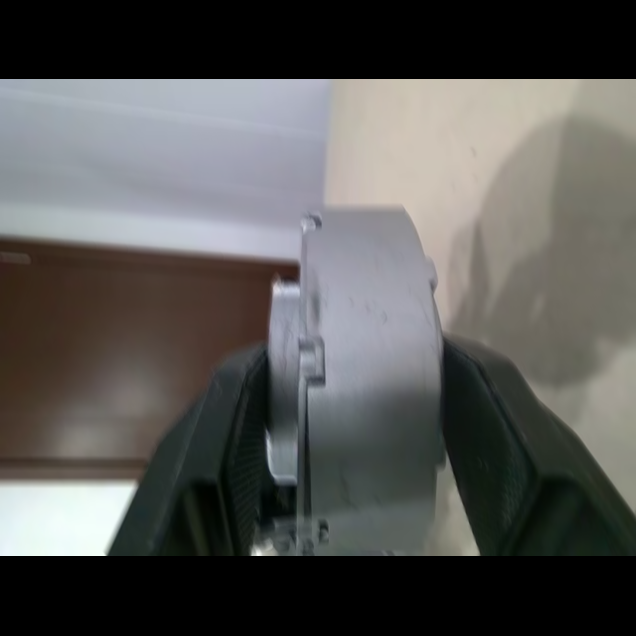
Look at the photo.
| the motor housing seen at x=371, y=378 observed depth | 80 millimeters. |
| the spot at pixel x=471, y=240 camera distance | 197 millimeters. |
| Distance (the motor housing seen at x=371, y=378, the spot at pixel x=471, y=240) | 145 millimeters. |
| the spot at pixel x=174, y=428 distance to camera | 69 millimeters. |
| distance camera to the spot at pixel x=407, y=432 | 80 millimeters. |
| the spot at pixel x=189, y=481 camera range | 60 millimeters. |
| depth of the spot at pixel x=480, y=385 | 74 millimeters. |
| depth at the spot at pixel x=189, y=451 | 64 millimeters. |
